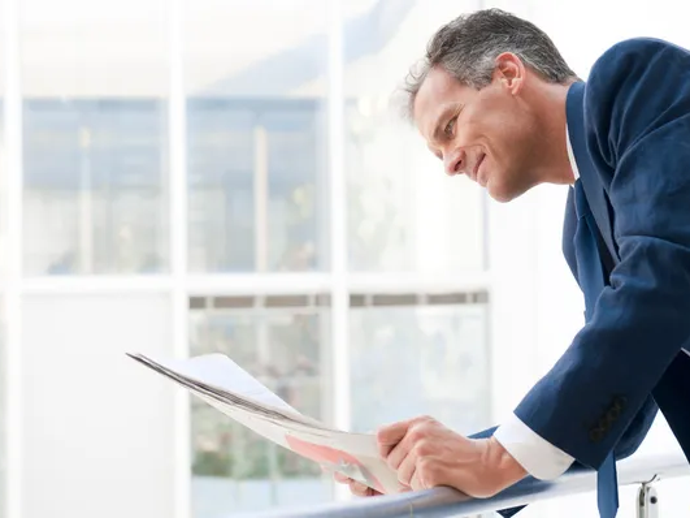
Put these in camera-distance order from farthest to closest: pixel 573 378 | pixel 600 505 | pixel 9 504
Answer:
pixel 9 504 → pixel 600 505 → pixel 573 378

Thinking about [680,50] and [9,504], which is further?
[9,504]

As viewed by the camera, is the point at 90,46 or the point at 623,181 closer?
the point at 623,181

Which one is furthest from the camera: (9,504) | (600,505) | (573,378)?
(9,504)

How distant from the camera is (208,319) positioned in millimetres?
5230

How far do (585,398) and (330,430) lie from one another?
275 millimetres

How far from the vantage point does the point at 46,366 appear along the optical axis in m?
5.07

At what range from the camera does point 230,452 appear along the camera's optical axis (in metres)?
5.27

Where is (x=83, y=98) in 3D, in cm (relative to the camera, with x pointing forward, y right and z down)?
(520, -119, -73)

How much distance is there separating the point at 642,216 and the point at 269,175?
168 inches

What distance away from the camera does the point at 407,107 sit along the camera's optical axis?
1718 mm

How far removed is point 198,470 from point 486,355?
150 cm

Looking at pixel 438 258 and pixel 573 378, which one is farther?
pixel 438 258

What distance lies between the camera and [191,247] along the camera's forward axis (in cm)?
526

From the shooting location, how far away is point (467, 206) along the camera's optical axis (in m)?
5.63

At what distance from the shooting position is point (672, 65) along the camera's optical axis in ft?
4.18

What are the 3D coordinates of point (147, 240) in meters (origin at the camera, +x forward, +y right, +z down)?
(5.23, -0.90, -0.09)

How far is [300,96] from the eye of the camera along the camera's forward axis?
5.41 m

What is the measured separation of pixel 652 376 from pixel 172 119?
431 cm

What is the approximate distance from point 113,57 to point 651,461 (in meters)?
4.10

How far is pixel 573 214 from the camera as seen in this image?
1.62 metres

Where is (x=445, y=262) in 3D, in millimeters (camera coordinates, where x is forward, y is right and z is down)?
(5564, 487, 16)

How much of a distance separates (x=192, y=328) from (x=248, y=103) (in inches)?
42.5
